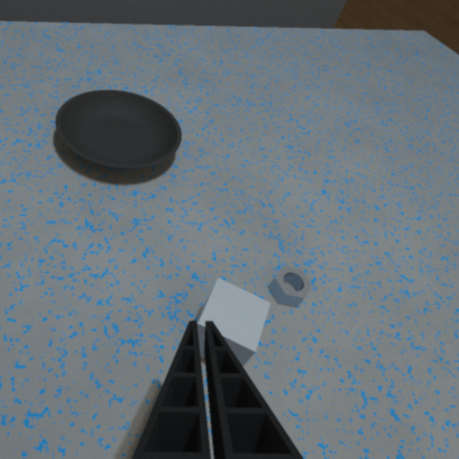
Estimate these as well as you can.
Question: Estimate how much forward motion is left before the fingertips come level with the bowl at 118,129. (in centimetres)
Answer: Roughly 16.8 centimetres.

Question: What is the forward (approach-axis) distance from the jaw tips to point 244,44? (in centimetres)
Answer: Roughly 34.3 centimetres.

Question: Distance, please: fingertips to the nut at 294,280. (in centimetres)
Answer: Roughly 10.3 centimetres.

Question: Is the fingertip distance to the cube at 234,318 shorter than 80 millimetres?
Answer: Yes.

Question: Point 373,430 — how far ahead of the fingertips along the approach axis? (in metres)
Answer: Roughly 0.021 metres.

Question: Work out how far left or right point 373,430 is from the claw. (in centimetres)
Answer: Right 8.4 centimetres.

